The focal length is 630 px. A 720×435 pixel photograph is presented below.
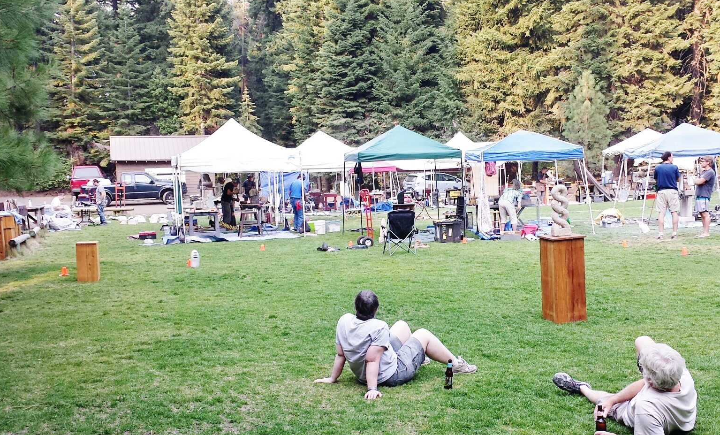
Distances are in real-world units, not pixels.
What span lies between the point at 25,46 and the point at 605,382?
5822 mm

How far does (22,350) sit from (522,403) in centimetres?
467

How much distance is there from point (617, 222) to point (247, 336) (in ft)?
42.7

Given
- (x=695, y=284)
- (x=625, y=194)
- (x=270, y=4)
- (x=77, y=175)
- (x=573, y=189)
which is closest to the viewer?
(x=695, y=284)

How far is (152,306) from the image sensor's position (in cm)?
799

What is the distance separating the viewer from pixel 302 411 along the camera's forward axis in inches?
169

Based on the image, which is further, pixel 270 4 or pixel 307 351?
pixel 270 4

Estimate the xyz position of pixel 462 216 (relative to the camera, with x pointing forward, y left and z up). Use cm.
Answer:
(1445, -235, 2)

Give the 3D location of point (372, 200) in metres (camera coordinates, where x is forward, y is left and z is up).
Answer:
(26.09, -0.52, 0.72)

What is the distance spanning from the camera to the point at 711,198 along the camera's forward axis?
2236 cm

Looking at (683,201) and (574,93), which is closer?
(683,201)

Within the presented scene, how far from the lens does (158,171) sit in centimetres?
3176

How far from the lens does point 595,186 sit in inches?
1063

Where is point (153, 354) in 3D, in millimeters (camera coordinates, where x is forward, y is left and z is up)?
(5853, 1849, -1228)

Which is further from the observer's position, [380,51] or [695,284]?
[380,51]

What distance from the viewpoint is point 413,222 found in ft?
40.9

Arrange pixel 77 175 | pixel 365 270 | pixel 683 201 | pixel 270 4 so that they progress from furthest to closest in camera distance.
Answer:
pixel 270 4 > pixel 77 175 > pixel 683 201 > pixel 365 270

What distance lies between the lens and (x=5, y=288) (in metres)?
9.64

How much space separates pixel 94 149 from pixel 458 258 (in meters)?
34.9

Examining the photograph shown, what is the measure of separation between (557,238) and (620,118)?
31.8 metres

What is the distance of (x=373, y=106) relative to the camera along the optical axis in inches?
1369

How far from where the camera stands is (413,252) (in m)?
12.3

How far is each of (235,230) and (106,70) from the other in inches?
1116
